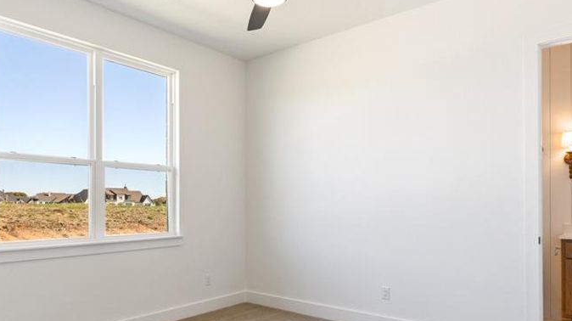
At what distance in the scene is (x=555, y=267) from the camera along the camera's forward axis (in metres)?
4.62

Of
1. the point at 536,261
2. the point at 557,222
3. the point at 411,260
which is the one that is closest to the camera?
the point at 536,261

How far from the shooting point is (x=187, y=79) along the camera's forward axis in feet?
15.0

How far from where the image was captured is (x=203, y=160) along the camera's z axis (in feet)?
15.4

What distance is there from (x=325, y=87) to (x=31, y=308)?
3.38 meters

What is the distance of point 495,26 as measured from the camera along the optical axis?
3691 millimetres

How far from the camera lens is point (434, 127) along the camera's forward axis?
12.9 ft

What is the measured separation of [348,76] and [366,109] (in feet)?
1.35

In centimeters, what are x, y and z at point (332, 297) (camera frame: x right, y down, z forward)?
(46, 140, 437)

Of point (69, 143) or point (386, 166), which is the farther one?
point (386, 166)

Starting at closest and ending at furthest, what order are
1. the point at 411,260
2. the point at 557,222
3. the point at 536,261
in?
the point at 536,261, the point at 411,260, the point at 557,222

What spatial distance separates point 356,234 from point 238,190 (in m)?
1.56

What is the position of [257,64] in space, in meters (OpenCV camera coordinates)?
(-0.36, -1.12, 5.24)

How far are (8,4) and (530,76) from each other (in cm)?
392

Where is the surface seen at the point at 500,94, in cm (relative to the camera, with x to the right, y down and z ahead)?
(165, -50, 362)

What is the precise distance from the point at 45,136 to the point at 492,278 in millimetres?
3744

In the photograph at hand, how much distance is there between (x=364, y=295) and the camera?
4.16m

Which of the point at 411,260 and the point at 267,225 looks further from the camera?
the point at 267,225

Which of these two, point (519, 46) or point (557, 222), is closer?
point (519, 46)

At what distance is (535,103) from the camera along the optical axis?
137 inches

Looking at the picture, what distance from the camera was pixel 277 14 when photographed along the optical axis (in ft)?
13.3

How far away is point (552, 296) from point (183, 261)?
12.4 feet

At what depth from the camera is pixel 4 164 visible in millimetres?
3097
